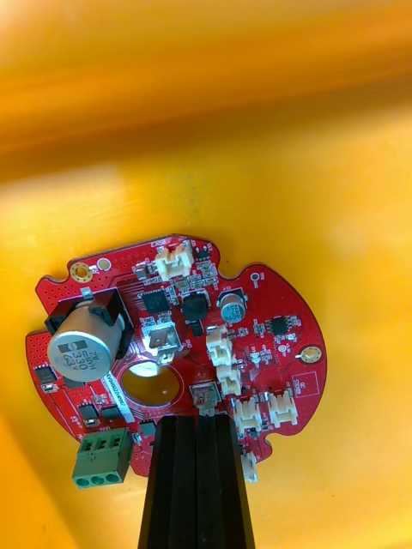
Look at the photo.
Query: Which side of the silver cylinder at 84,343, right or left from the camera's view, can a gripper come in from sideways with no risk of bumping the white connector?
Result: left
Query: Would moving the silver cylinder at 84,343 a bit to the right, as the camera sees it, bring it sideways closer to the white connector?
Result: yes
